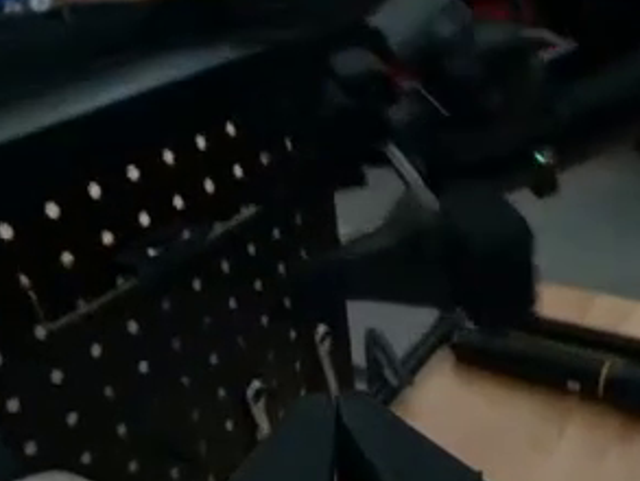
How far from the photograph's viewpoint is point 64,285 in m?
0.410

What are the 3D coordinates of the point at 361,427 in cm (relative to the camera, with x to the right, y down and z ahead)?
(0.5, 2.5, 9.2)

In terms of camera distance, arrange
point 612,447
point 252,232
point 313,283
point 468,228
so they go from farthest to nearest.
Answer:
point 612,447, point 252,232, point 313,283, point 468,228

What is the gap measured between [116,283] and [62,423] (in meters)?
0.094

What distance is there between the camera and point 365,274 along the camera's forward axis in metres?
0.313

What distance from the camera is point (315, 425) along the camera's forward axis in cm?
9.1

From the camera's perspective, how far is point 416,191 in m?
0.304

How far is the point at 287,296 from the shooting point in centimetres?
60.2

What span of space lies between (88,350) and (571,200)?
2.852 m

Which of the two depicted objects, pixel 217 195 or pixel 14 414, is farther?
pixel 217 195

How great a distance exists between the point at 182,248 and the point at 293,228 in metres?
0.130

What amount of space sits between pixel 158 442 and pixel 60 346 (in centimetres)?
12.3

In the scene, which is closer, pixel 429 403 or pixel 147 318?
pixel 147 318

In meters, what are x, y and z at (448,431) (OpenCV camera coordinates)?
(0.129, 0.193, 0.708)

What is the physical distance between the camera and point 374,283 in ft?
1.038

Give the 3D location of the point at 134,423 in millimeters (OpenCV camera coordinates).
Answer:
(-129, 126, 472)

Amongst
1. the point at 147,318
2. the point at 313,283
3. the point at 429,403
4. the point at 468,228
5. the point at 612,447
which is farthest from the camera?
the point at 429,403

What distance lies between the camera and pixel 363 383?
76.0 centimetres

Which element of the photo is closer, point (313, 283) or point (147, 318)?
point (313, 283)

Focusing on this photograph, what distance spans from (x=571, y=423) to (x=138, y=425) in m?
0.444

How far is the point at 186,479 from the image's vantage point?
0.523 meters

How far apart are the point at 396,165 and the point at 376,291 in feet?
0.233

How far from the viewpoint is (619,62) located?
34.0 centimetres
